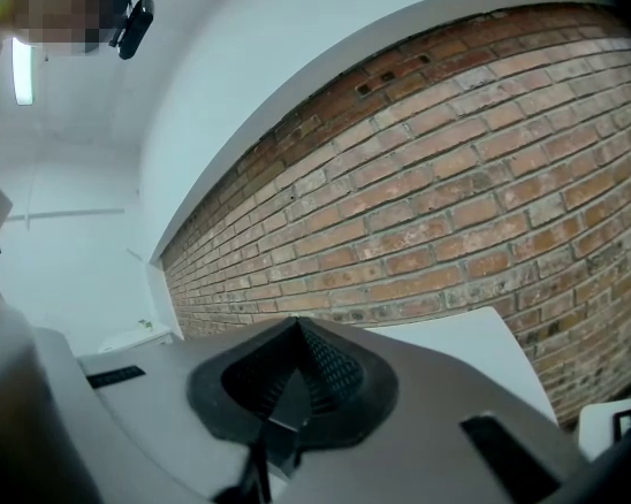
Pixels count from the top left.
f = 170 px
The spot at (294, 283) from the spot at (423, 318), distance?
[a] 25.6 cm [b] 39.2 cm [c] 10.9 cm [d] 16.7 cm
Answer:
[b]
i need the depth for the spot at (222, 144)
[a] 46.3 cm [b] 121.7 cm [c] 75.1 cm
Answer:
[a]
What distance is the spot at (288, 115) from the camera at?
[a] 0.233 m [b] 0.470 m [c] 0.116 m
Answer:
[b]
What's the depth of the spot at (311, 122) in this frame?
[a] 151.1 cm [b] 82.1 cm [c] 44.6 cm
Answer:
[c]
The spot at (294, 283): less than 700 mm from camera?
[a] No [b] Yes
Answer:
[b]
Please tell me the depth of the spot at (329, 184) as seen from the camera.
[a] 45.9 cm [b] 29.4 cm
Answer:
[a]
